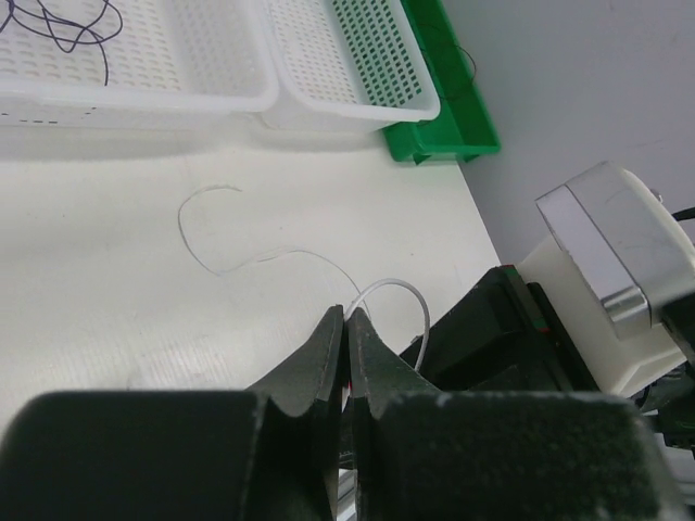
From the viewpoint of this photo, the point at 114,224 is 37.0cm away.
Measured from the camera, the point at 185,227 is 41.0cm away.
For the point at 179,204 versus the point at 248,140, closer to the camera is the point at 179,204.
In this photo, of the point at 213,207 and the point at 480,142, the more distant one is the point at 480,142.
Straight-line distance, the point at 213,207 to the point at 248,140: 10.3cm.
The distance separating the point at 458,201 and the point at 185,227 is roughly 47.8cm.
